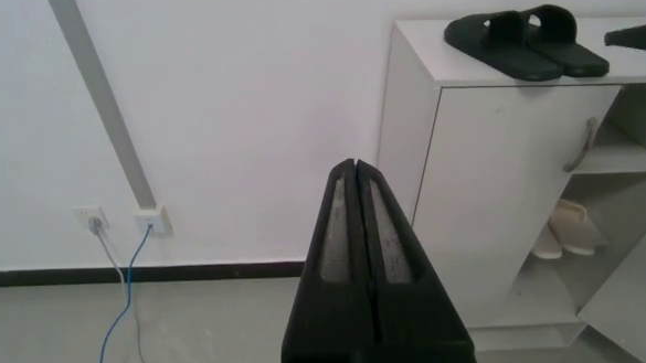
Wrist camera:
Measure the point at <568, 104> to the point at <73, 54>, straight line. Answer in m. Reply in plain English.
Answer:
About 0.753 meters.
hey which is further back, the point at <568, 104> or the point at <169, 239>
Reply in plain English.
Answer:
The point at <169, 239> lies farther out.
Quick one: how much further out is the point at <105, 162> than the point at <465, 14>? Answer in m. Reply in plain English.
Answer:
By about 0.130 meters.
